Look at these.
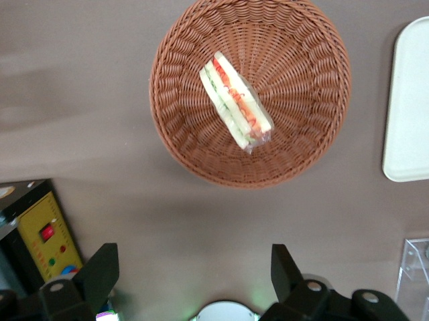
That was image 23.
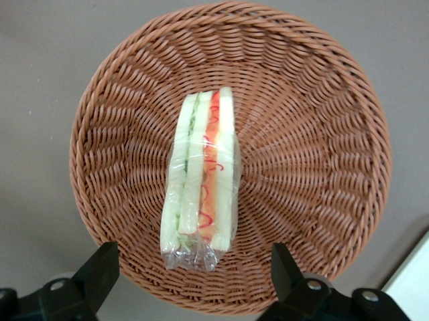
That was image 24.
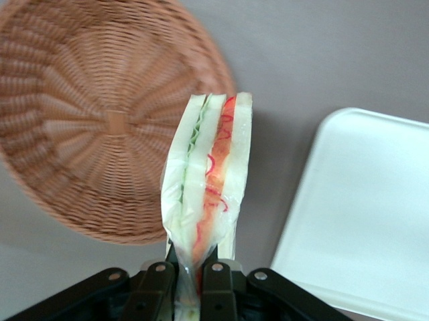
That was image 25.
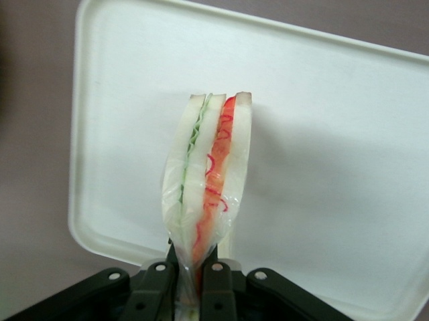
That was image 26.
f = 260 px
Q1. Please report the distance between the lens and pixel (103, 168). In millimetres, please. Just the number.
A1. 271

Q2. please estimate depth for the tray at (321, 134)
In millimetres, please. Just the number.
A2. 230

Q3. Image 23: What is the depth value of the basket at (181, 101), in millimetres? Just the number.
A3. 431

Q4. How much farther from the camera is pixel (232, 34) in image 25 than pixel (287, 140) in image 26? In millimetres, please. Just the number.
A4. 44

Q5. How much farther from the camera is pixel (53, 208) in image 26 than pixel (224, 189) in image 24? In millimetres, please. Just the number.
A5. 107

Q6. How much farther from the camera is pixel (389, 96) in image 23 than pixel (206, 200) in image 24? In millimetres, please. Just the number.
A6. 239

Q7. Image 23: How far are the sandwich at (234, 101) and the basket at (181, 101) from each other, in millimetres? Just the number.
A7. 119

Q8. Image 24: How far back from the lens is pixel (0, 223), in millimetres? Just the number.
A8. 329

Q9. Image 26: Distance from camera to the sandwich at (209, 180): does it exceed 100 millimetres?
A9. Yes

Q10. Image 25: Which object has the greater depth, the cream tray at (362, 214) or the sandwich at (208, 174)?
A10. cream tray

